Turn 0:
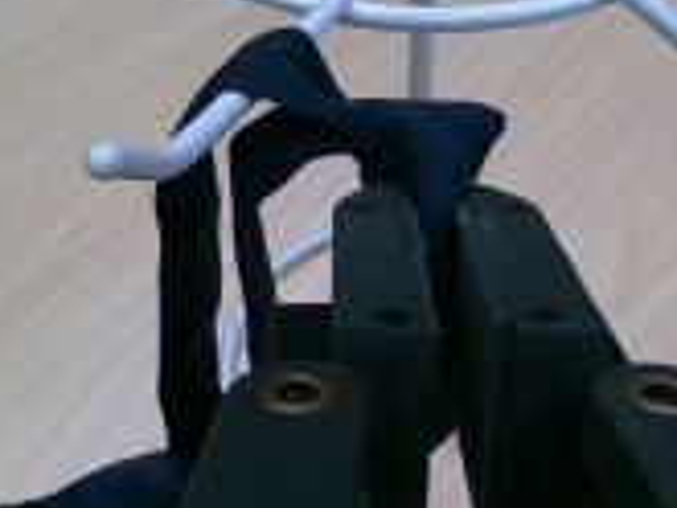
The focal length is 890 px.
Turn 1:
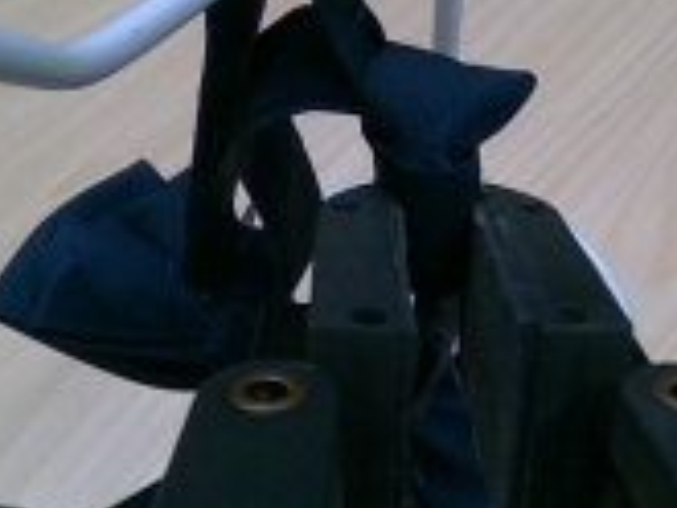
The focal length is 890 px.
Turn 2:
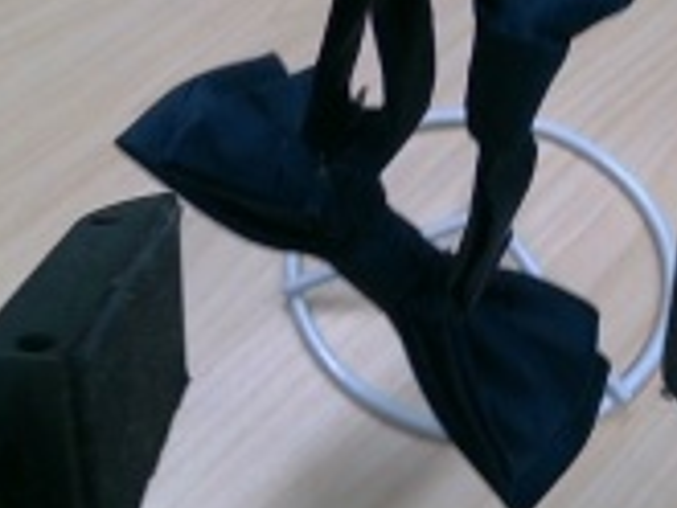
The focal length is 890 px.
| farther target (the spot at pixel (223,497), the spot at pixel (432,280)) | The spot at pixel (223,497). |
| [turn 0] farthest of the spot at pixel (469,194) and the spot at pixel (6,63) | The spot at pixel (6,63). |
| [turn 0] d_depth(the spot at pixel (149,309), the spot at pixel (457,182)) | 9.0 in. |
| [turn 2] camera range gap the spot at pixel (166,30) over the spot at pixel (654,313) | 3.2 in. |
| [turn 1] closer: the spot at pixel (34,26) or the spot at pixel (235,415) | The spot at pixel (235,415). |
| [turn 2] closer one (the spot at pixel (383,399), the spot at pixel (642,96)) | The spot at pixel (383,399). |
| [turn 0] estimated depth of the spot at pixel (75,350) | 13.0 in. |
